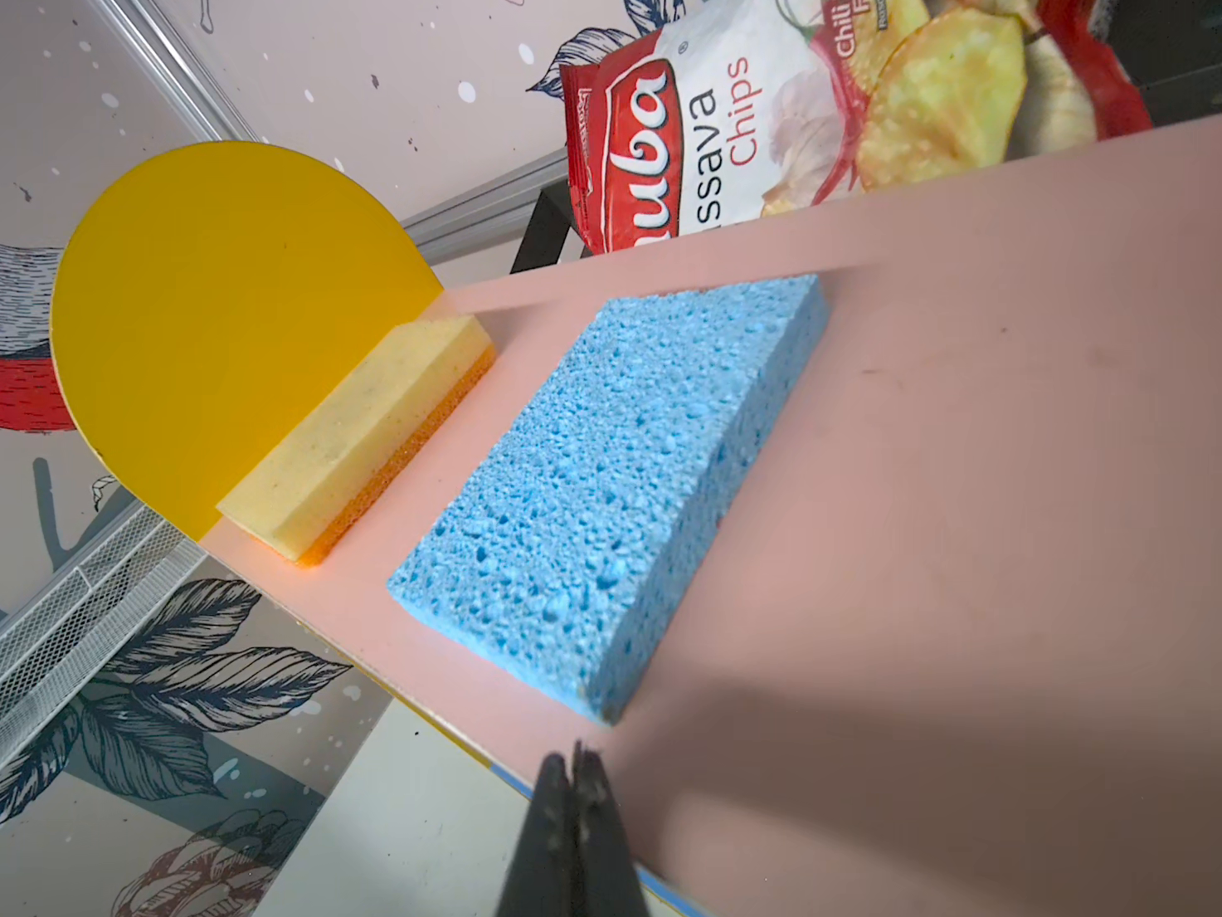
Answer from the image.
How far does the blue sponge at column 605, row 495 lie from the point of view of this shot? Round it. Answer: Looks like 13 cm.
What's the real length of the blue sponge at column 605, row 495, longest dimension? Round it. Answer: I'd guess 12 cm.
